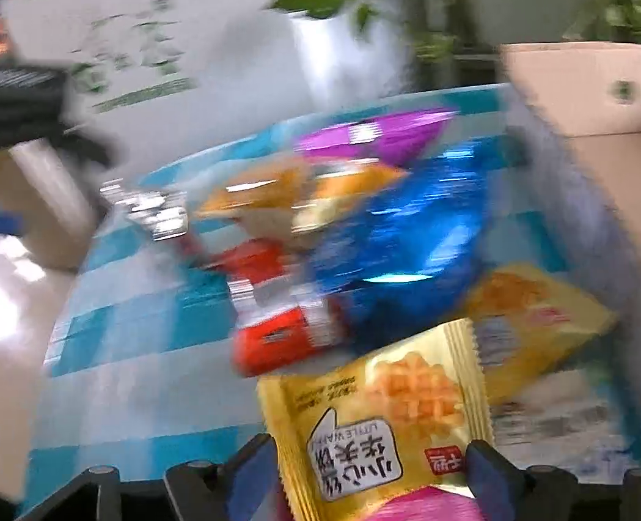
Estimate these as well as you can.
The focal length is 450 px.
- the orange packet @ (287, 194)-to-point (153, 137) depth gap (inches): 14.6
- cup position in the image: can't see any cup
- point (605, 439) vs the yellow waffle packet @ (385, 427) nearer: yellow waffle packet @ (385, 427)
